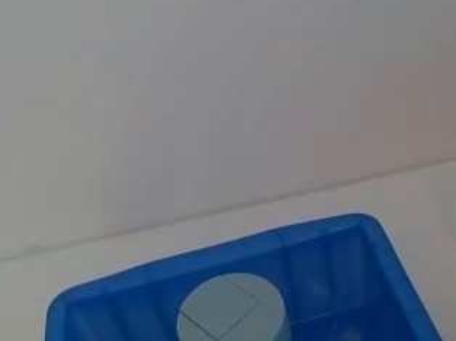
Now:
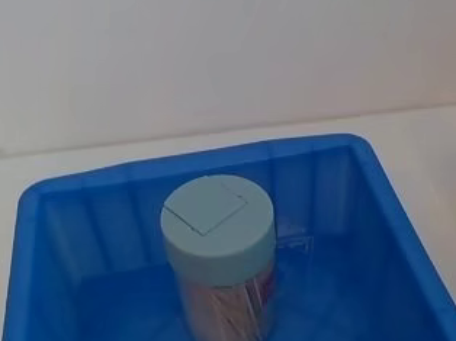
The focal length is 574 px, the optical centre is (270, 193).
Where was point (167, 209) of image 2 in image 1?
[184, 315]
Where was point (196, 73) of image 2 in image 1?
[211, 157]
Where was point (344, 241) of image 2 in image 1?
[367, 315]
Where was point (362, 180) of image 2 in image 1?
[375, 260]
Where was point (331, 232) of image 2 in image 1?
[354, 307]
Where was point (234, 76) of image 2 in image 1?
[247, 155]
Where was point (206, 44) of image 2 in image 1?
[217, 129]
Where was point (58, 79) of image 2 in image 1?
[81, 177]
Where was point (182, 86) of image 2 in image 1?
[198, 170]
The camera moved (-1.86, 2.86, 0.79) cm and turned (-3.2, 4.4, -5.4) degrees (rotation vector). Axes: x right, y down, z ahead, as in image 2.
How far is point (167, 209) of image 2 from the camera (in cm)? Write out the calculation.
In image 1: (184, 315)
Lens distortion: small
Without the rotation = (184, 315) rotated by (3.2, -4.4, 5.4) degrees = (130, 273)
Shift in y = 273 - 209 = 64 px
Pixels from centre = 273 - 193 = 80 px
Depth = (focal length * move down - pixels from centre * move ahead) / shift = (574 * 2.86 - 80 * 0.79) / 64 = (1641.64 - 63.2) / 64 = 1578.44 / 64 = 24.7 cm
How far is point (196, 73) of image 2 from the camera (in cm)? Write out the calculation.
In image 1: (211, 157)
Lens distortion: small
Without the rotation = (211, 157) rotated by (3.2, -4.4, 5.4) degrees = (171, 117)
Shift in y = 117 - 73 = 44 px
Pixels from centre = 117 - 193 = -76 px
Depth = (focal length * move down - pixels from centre * move ahead) / shift = (574 * 2.86 - (-76) * 0.79) / 44 = (1641.64 - (-60.04)) / 44 = 1701.68 / 44 = 38.7 cm
